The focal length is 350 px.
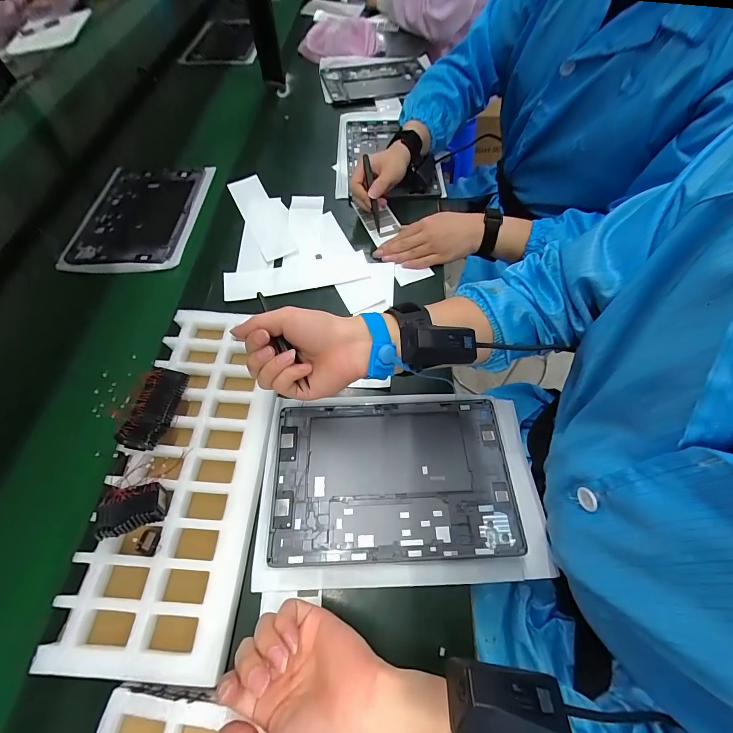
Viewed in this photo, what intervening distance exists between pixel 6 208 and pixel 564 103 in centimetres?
154.2

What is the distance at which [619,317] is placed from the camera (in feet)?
0.921

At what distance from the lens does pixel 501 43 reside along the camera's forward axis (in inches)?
21.57

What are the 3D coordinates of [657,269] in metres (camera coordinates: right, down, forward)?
(0.211, -0.071, 0.252)

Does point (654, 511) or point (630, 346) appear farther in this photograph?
point (630, 346)

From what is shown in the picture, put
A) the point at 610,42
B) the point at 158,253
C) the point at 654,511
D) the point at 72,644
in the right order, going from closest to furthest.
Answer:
the point at 654,511, the point at 72,644, the point at 610,42, the point at 158,253

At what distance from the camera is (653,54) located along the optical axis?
39.5cm

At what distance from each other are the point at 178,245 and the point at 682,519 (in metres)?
0.667

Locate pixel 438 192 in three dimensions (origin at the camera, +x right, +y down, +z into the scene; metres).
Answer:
(0.128, -0.306, 0.613)

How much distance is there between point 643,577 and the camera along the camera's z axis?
221mm

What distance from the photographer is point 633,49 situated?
0.415 meters

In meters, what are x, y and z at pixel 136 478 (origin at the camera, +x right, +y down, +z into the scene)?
(-0.236, 0.115, 0.358)

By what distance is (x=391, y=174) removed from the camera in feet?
1.825

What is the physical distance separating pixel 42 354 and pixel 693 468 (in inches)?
32.87

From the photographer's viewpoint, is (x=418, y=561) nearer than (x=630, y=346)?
No

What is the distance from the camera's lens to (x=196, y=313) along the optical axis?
18.01 inches

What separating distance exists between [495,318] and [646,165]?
335mm

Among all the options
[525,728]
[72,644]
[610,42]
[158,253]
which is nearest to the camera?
[525,728]

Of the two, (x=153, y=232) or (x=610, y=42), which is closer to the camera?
(x=610, y=42)

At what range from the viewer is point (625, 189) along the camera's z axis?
48.1 centimetres

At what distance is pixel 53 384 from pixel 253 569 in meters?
0.539

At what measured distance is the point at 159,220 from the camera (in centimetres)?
60.1

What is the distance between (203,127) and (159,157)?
21.9 cm
